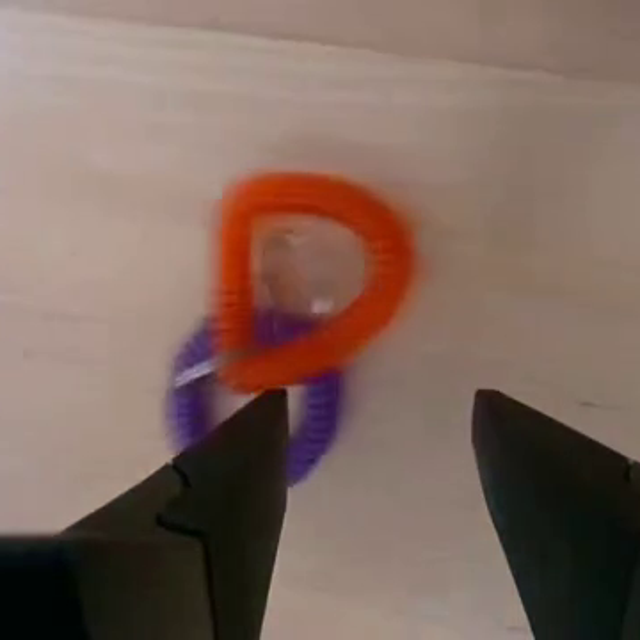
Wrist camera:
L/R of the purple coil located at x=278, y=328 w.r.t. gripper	left
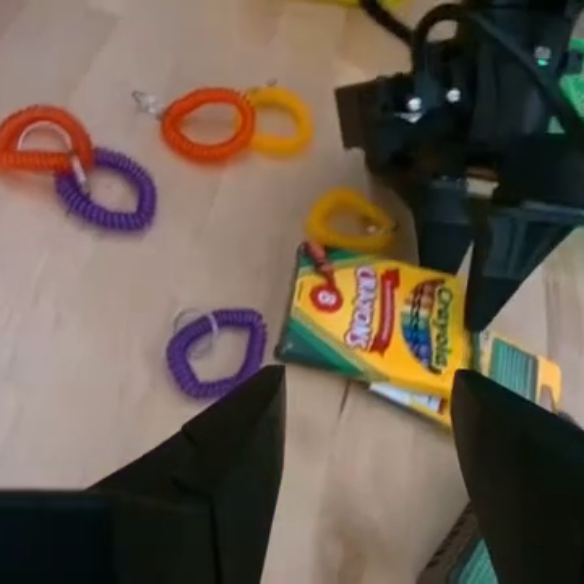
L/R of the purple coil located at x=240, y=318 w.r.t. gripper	left
